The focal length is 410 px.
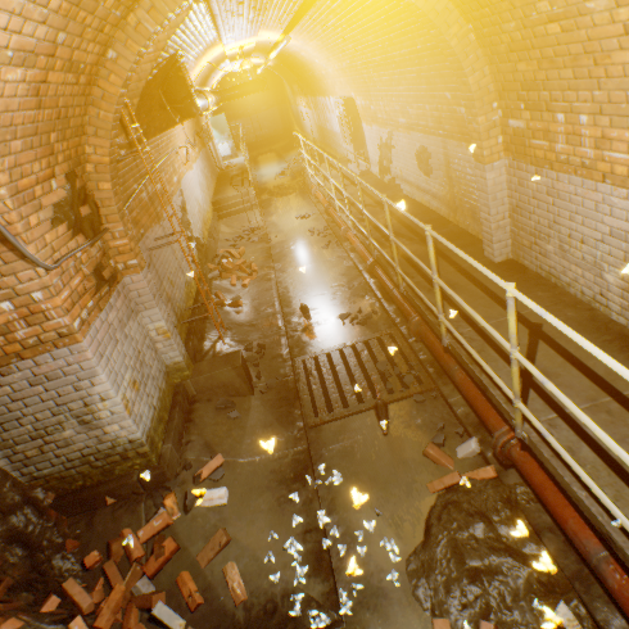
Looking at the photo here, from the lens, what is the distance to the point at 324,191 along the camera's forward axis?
10.2 meters

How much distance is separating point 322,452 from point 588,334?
2905mm

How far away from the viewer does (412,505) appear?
404cm

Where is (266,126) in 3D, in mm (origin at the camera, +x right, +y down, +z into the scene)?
(-3118, -12199, 25341)

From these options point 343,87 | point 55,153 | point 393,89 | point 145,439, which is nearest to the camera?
point 55,153

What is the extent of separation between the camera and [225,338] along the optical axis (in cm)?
678

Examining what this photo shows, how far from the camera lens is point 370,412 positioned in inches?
201

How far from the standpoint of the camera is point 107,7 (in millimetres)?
2856

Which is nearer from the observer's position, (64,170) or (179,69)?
(64,170)

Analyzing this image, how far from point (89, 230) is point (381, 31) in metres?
4.83

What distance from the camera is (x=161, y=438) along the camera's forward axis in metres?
4.51

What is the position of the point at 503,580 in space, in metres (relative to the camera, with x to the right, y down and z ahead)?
(1.39, 1.94, 3.29)

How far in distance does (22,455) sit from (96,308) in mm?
1579

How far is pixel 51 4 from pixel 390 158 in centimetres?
720

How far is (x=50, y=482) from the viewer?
4.17 metres

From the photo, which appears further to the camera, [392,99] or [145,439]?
[392,99]

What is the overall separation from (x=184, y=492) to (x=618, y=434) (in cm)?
371

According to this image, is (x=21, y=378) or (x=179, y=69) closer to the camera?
(x=21, y=378)

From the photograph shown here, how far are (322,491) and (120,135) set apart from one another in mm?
5036

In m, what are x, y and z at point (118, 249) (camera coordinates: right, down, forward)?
(-2.17, -0.73, 4.40)

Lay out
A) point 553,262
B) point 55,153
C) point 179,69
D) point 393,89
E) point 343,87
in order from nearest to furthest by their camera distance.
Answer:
point 55,153
point 553,262
point 179,69
point 393,89
point 343,87

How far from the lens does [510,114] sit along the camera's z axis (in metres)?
4.17

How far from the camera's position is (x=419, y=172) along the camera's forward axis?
7.30m
